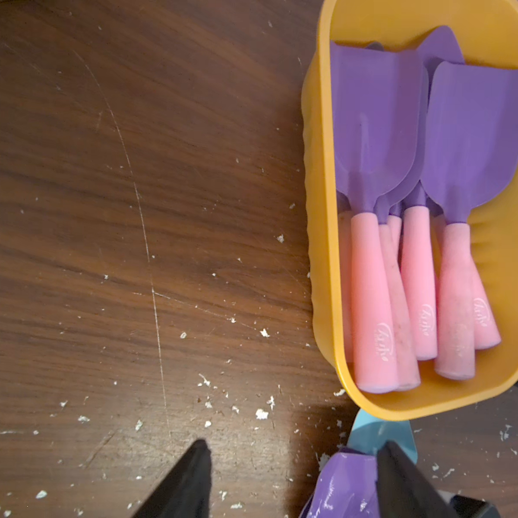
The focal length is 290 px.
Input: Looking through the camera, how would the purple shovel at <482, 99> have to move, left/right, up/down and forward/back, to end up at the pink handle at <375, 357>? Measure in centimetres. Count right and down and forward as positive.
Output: [-8.5, 16.4, -2.9]
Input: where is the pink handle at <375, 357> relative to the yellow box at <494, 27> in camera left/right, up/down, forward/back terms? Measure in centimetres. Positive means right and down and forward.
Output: [-8.5, 20.4, -1.8]
